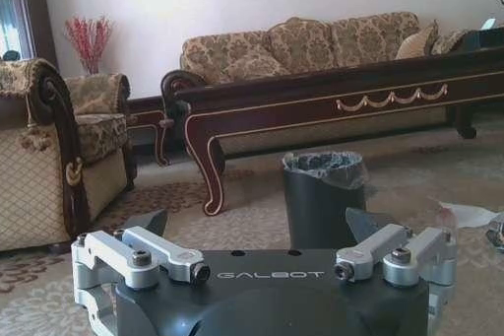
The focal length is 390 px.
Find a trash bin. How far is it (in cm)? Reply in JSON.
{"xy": [325, 181], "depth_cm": 96.5}
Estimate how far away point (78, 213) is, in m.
1.367
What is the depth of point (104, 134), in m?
1.625
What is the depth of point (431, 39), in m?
2.833
